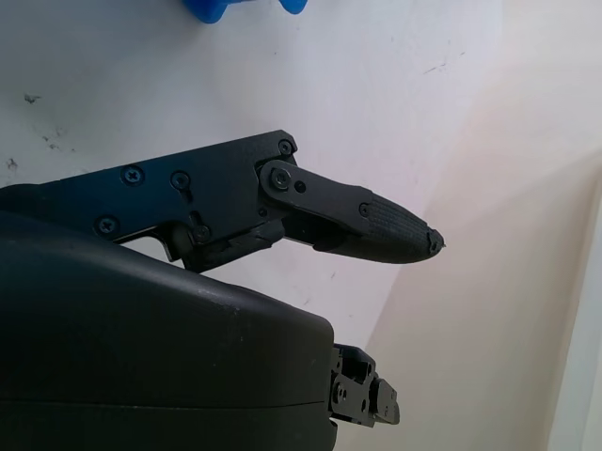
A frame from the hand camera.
Estimate depth: pixel (x=322, y=210). Report lengths in inches. 3.7
Estimate depth: pixel (x=528, y=298). Report lengths in inches. 21.4
Estimate depth: pixel (x=439, y=69). Report lengths in inches. 19.8
Estimate depth: pixel (x=470, y=169). Report lengths in inches. 23.9
Estimate depth: pixel (x=243, y=357). Report lengths in inches. 2.7
Estimate depth: pixel (x=262, y=334). Report lengths in inches. 2.8
